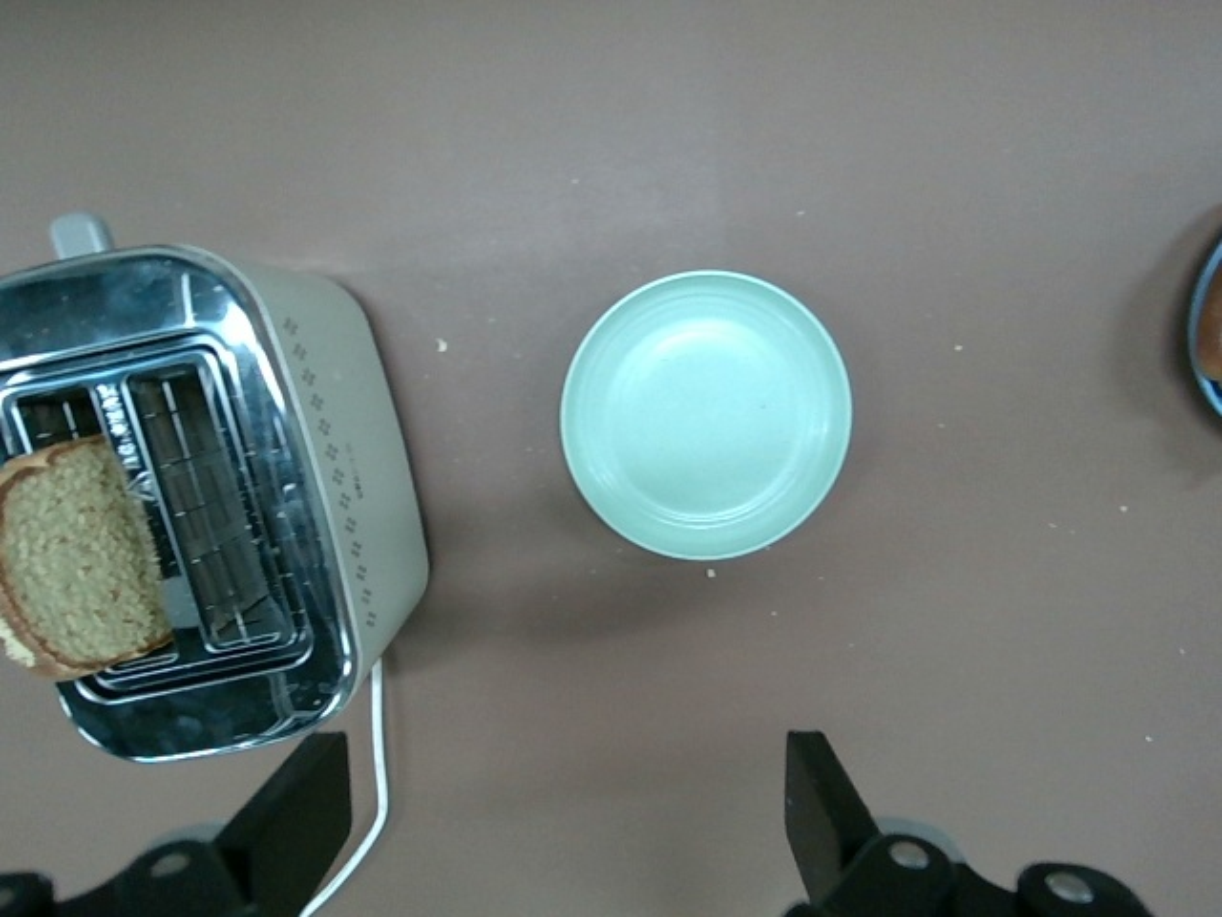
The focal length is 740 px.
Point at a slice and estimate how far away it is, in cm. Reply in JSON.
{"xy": [83, 610], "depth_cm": 33.5}
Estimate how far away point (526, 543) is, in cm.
54.5
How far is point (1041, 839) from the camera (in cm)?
59.7
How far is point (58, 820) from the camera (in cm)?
57.5
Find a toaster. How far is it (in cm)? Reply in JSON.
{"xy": [231, 381], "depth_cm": 33.9}
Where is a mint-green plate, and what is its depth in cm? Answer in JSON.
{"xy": [707, 405], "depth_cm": 52.3}
